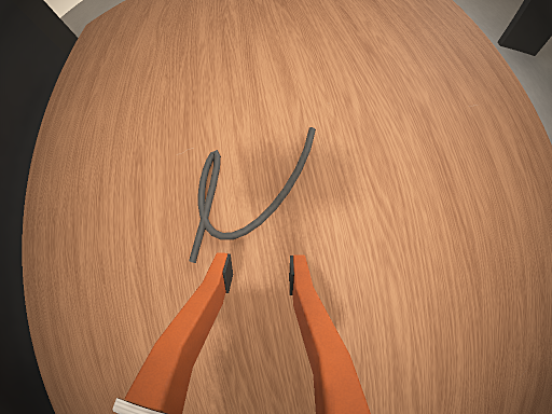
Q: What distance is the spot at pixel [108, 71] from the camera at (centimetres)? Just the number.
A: 26.2
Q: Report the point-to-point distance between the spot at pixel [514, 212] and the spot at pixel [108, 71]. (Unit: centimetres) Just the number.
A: 54.8
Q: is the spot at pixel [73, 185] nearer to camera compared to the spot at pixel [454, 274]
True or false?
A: false
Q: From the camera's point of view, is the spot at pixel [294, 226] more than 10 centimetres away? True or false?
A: true
